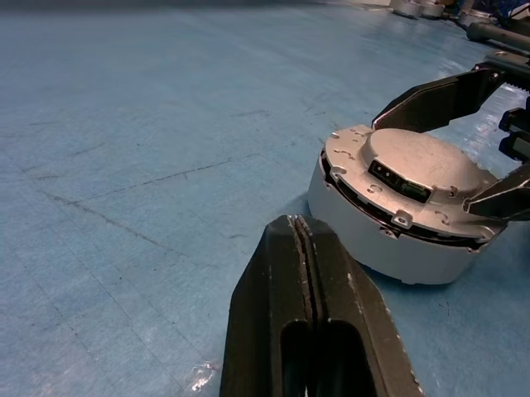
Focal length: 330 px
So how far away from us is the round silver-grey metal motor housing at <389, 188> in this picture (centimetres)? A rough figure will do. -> 14 cm
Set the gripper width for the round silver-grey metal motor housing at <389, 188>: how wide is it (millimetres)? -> 80 mm
